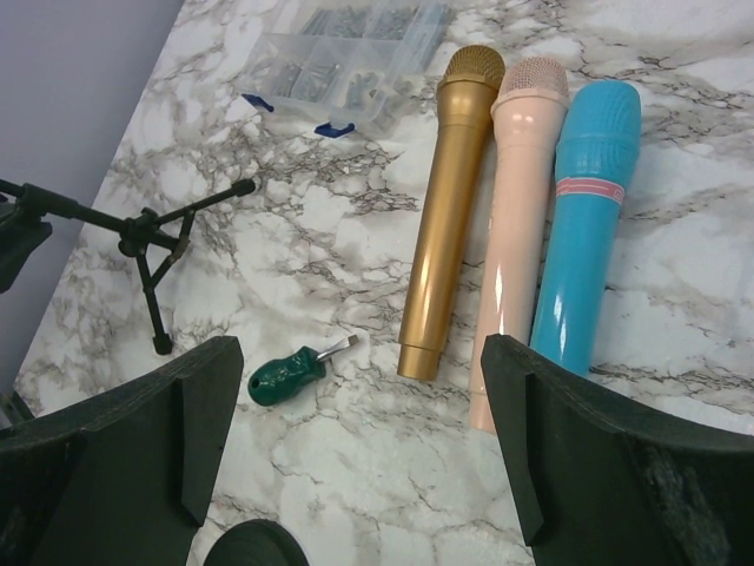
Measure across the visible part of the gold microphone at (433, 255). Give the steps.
Actual size ≈ 23.0 cm
Opposite edges: (407, 377), (478, 46)
Apparent size = √((478 - 407)² + (377 - 46)²) = 339 px
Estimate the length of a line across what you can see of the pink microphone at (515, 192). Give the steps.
Actual size ≈ 22.8 cm
Opposite edges: (476, 427), (538, 57)
Apparent size = √((538 - 476)² + (427 - 57)²) = 375 px
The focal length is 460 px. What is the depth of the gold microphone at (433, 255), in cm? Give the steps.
Distance = focal length · actual size / apparent size = 460 · 23.0 / 339 = 31.2 cm
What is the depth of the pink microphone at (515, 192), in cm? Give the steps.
Distance = focal length · actual size / apparent size = 460 · 22.8 / 375 = 28.0 cm
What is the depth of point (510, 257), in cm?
27.2
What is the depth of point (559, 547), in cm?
8.9
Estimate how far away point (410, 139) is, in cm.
38.1
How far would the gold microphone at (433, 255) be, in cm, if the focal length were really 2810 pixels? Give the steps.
Distance = focal length · actual size / apparent size = 2810 · 23.0 / 339 = 190.6 cm
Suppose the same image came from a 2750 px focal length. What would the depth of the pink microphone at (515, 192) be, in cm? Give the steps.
Distance = focal length · actual size / apparent size = 2750 · 22.8 / 375 = 167.2 cm
